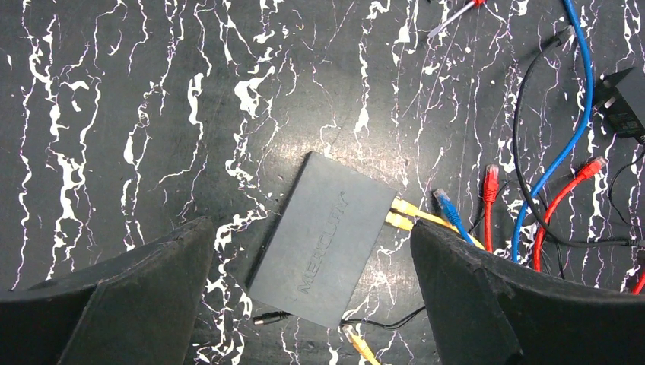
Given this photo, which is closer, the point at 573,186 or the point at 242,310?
the point at 242,310

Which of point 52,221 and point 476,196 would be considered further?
point 476,196

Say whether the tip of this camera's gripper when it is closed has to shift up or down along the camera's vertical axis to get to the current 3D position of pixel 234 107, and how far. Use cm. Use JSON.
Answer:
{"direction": "up", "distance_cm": 9.8}

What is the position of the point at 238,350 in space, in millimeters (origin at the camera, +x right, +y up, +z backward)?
(-82, -173, -344)

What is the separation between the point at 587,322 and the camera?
53mm

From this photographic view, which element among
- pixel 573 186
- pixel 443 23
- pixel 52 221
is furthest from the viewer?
pixel 573 186

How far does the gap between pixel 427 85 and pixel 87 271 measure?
1.211 ft

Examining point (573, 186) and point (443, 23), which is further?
point (573, 186)

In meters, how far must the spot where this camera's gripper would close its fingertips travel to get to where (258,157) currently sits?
0.209

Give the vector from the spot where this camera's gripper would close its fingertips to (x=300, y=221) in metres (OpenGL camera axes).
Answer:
(-0.013, -0.018, -0.178)

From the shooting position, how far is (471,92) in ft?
1.258

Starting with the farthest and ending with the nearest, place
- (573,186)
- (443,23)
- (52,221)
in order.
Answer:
(573,186) > (443,23) > (52,221)

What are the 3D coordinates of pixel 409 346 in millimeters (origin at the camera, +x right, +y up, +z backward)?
(107, -184, -375)

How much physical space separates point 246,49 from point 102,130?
0.165 metres

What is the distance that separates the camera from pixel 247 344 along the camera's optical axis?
1.134ft

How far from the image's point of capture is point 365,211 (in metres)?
0.338

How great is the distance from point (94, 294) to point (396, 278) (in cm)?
34.2

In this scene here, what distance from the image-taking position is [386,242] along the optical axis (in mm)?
369

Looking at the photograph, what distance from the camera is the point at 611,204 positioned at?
1.359ft

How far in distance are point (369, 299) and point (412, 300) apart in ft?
0.170

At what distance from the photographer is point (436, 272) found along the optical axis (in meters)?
0.119

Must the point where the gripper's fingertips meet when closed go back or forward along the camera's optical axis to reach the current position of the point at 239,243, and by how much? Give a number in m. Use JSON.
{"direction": "forward", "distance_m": 0.193}

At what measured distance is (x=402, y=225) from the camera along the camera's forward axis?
0.355 metres

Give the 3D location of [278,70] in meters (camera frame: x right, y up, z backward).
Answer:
(-0.041, 0.122, -0.347)

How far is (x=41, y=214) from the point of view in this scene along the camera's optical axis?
1.024 feet

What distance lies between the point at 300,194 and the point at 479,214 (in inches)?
8.63

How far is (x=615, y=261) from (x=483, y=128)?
0.830ft
